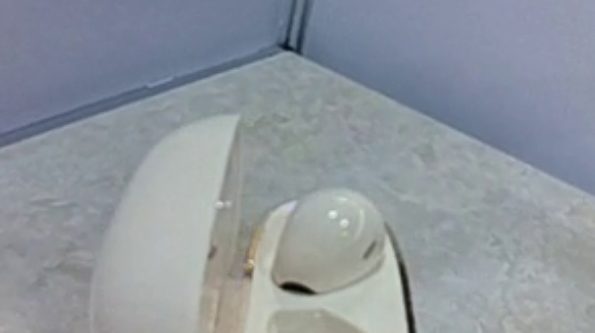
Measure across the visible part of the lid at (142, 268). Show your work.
Real size ≈ 1.6 cm
Endpoints: (97, 262), (224, 279)
Size in pixels = √((224 - 97)² + (279 - 262)²) = 128 px
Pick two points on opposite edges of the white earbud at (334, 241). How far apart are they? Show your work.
Real size ≈ 1.4 cm
Endpoints: (282, 232), (382, 251)
Size in pixels = √((382 - 282)² + (251 - 232)²) = 102 px
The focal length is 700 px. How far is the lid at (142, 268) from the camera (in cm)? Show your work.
Distance = focal length · real size / size in pixels = 700 · 1.6 / 128 = 8.8 cm
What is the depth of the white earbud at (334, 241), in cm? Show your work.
Distance = focal length · real size / size in pixels = 700 · 1.4 / 102 = 9.6 cm
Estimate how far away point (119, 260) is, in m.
0.081
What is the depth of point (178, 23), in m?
0.918
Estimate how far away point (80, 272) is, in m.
0.565
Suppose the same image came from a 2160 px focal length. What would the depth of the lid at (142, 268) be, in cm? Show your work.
Distance = focal length · real size / size in pixels = 2160 · 1.6 / 128 = 27.0 cm
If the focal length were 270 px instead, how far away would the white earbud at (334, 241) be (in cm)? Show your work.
Distance = focal length · real size / size in pixels = 270 · 1.4 / 102 = 3.7 cm
